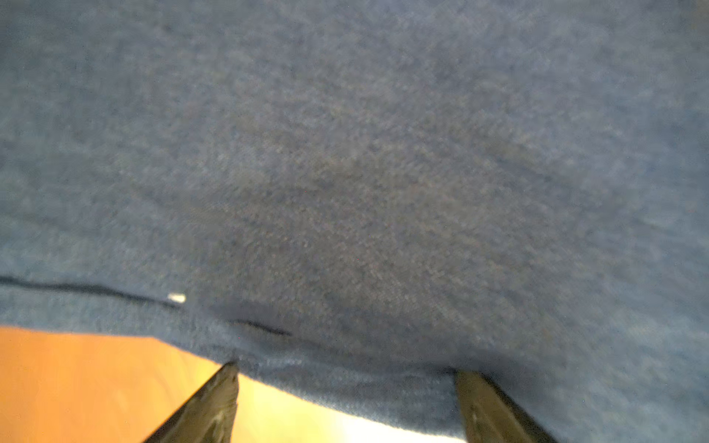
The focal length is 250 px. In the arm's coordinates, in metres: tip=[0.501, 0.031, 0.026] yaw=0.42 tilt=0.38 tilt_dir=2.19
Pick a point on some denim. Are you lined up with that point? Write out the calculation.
Denim: pixel (345, 153)
Where the gripper would land: (347, 371)
Offset right in the picture ~ 0.000 m
Offset up in the picture ~ 0.076 m
Picture right, in the arm's axes = (cos(yaw), sin(yaw)) = (cos(0.42), sin(0.42)) = (0.913, 0.408)
Picture up, in the arm's axes = (-sin(yaw), cos(yaw)) = (-0.408, 0.913)
Move = offset right * picture right + offset up * picture up = 0.000 * (0.913, 0.408) + 0.076 * (-0.408, 0.913) = (-0.031, 0.069) m
Goal = tip + move = (0.501, 0.031) + (-0.031, 0.069) = (0.470, 0.100) m
Distance to move = sqrt((-0.031)**2 + 0.069**2) = 0.076 m
Lined up (within 0.02 m)? 0.076 >= 0.02, so no
